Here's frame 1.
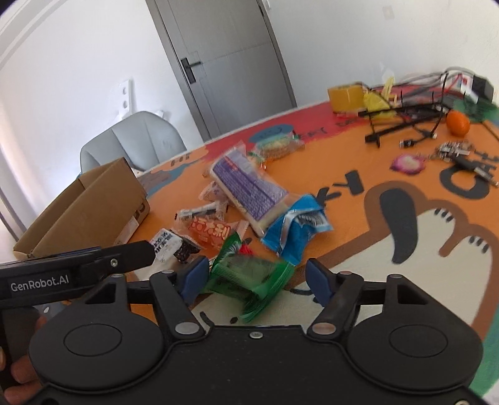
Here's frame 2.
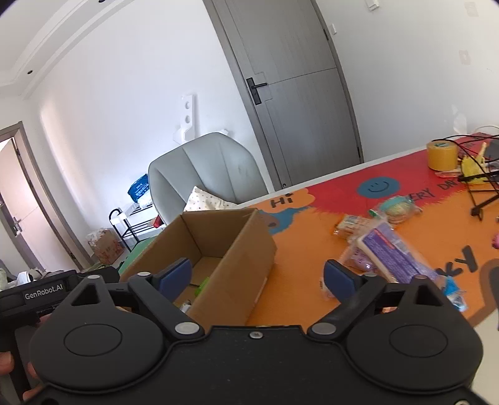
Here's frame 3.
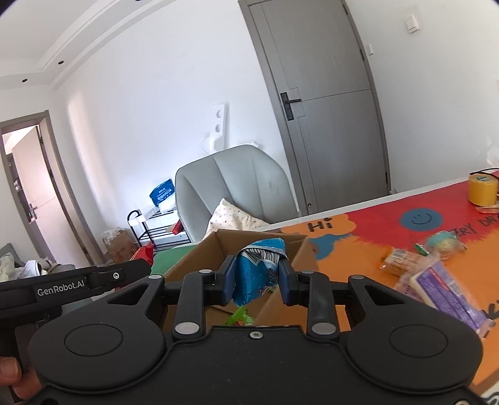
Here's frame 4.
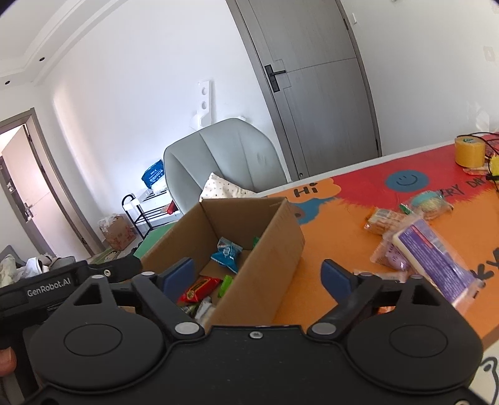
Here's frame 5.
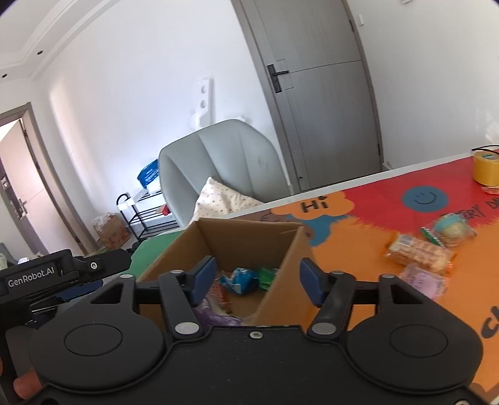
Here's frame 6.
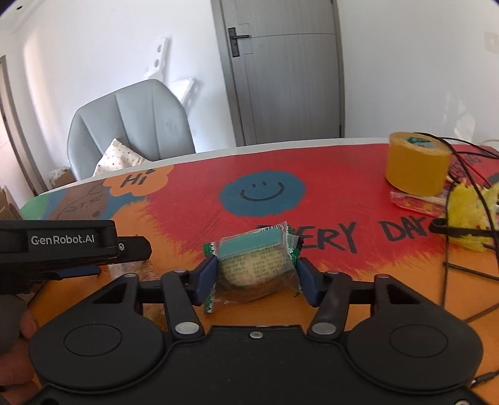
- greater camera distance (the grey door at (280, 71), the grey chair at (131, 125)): grey door
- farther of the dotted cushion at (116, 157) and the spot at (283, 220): dotted cushion at (116, 157)
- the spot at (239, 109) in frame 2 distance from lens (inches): 70.0
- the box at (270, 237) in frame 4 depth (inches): 9.5
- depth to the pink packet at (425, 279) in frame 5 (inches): 7.8
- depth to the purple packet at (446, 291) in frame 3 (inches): 6.8
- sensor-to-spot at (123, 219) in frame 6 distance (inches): 10.0
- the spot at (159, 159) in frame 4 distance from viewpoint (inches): 79.1
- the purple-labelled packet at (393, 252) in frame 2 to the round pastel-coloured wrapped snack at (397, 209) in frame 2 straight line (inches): 5.0
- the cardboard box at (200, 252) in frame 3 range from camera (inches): 12.9
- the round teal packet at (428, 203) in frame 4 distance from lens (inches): 11.2
